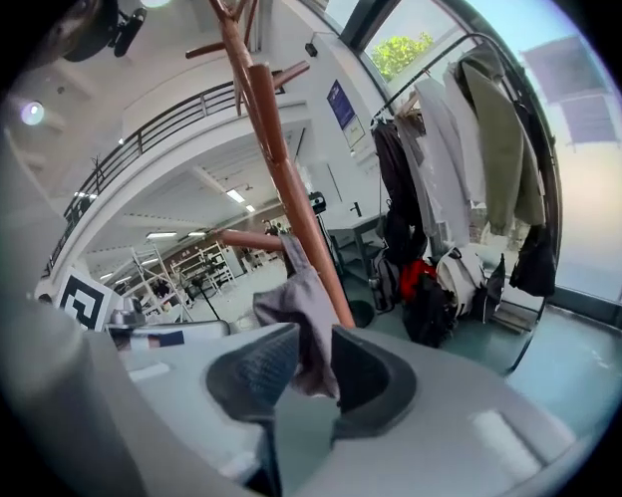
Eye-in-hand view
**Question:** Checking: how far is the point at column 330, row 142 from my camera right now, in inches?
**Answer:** 64.9 inches.

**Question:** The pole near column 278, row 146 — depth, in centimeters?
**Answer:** Approximately 13.3 centimeters.

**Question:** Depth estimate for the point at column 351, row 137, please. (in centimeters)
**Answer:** Approximately 126.9 centimeters.

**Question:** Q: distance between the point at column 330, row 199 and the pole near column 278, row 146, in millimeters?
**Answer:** 2164 millimeters or so.

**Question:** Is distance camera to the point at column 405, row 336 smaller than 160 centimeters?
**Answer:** yes

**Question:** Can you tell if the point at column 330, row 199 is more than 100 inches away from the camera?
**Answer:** no

